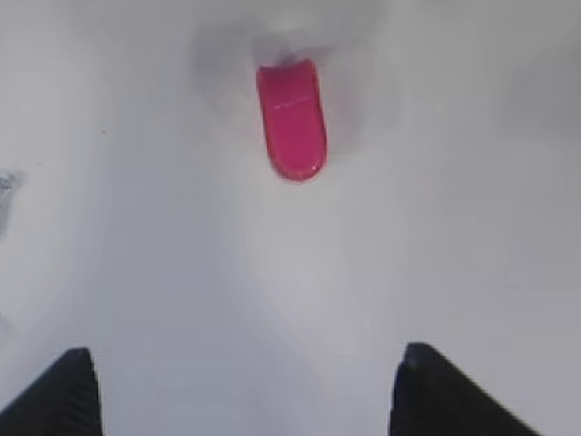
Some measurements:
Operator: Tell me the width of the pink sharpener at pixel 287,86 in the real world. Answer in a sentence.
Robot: The pink sharpener at pixel 287,86 has a width of 0.7 inches.
